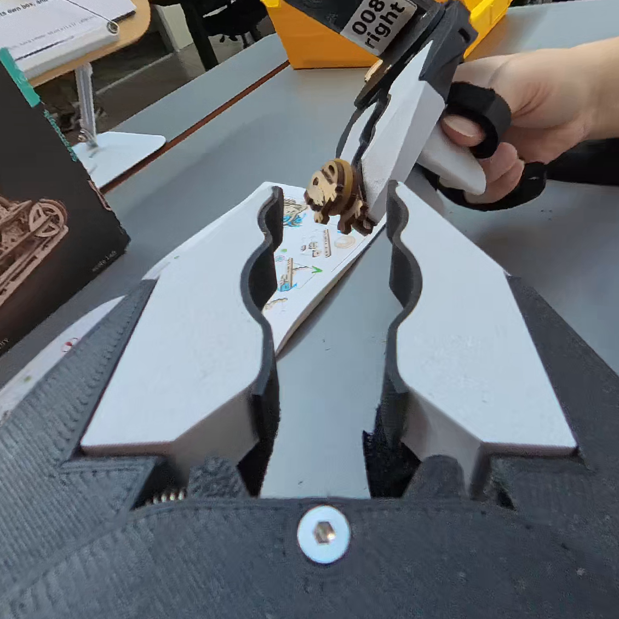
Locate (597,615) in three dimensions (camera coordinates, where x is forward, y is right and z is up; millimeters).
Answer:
(49, 29, -30)

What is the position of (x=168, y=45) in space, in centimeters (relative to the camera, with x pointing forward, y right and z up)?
(445.7, -153.2, 286.8)

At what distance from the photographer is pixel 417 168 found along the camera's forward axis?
0.210m

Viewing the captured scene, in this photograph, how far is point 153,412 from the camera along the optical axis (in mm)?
73

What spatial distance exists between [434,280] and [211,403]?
0.162ft

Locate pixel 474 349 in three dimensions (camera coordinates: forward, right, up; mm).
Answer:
(78, 29, -7)

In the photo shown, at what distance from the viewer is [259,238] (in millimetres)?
106

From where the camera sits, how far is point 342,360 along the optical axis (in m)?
0.248

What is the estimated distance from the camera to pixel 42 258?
32.8cm

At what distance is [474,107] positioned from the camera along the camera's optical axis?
0.585ft

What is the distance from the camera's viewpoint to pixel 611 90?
233mm

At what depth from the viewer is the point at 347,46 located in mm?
533

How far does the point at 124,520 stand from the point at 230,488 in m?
0.012

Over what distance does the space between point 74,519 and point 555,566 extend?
57mm

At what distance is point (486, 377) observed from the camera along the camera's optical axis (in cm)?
7.4
